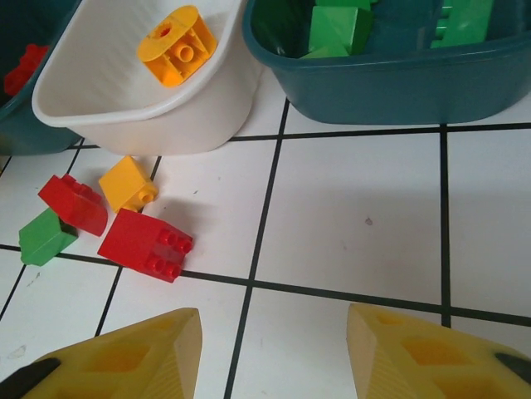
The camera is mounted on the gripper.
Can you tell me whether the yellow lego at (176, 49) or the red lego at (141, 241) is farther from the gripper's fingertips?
yellow lego
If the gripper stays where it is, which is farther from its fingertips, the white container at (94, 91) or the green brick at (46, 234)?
white container
